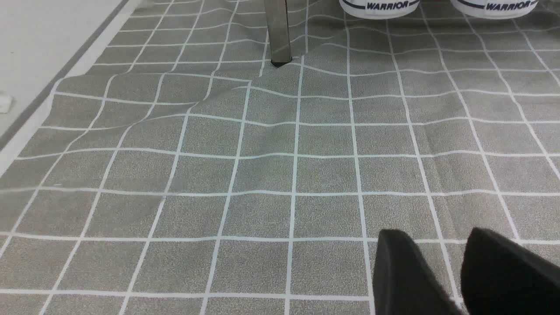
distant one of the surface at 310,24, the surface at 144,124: The surface at 310,24.
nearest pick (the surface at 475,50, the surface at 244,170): The surface at 244,170.
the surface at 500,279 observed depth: 10 centimetres.
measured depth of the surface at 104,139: 34 centimetres.
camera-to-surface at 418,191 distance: 28 centimetres.
